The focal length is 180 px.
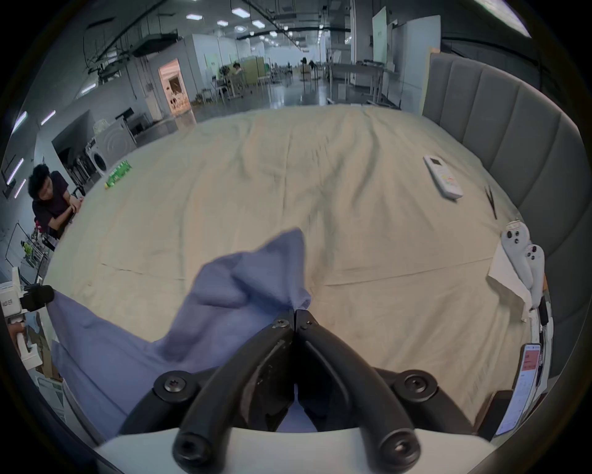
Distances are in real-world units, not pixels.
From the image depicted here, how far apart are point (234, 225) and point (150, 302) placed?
0.149 m

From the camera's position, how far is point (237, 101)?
11.136 ft

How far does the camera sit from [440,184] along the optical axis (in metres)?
0.239

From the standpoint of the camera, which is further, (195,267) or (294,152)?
(294,152)

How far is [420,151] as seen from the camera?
0.310 m

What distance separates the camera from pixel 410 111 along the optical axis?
73.17 inches

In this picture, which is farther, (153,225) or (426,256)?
(153,225)

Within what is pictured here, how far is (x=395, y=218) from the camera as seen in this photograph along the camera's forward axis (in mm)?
202

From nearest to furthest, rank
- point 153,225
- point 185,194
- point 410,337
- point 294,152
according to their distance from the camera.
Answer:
point 410,337 < point 153,225 < point 185,194 < point 294,152

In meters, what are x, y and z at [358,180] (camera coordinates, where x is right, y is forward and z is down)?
(0.095, 0.249, -0.087)

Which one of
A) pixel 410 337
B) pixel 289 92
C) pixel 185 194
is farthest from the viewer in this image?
pixel 289 92

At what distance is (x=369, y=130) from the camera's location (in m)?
0.373

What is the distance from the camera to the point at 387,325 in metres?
0.132

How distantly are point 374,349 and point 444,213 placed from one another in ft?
0.716

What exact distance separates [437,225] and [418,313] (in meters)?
0.130

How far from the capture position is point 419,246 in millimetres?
175

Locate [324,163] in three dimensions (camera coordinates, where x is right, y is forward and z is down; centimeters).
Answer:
(4.8, 28.2, -12.7)

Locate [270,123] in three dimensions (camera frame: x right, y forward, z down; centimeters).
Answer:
(-7.7, 44.3, -33.6)

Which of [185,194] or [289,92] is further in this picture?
[289,92]

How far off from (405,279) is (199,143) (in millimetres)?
579

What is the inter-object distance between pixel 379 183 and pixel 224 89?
613.0cm

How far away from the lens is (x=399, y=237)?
0.185 meters

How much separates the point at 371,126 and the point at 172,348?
23.60 inches
